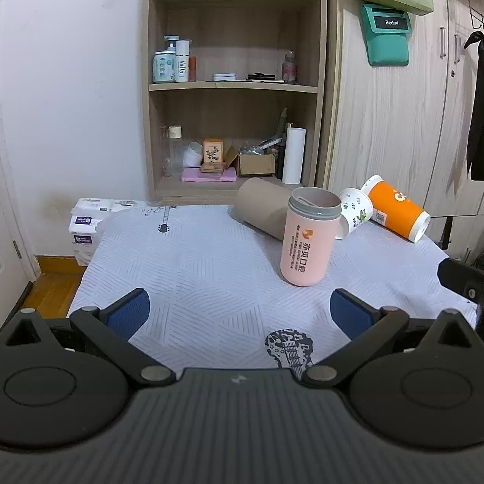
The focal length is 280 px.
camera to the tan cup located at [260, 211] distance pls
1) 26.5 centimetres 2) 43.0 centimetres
2) 43.0 centimetres
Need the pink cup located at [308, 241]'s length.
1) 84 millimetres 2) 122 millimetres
2) 122 millimetres
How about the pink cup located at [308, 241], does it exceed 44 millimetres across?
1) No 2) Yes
2) Yes
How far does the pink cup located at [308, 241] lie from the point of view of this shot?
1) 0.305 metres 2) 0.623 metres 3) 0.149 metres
1) 0.305 metres
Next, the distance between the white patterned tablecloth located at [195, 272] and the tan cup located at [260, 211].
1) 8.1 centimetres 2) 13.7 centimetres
2) 13.7 centimetres
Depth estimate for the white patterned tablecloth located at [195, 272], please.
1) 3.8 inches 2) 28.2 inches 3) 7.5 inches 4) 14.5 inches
4) 14.5 inches
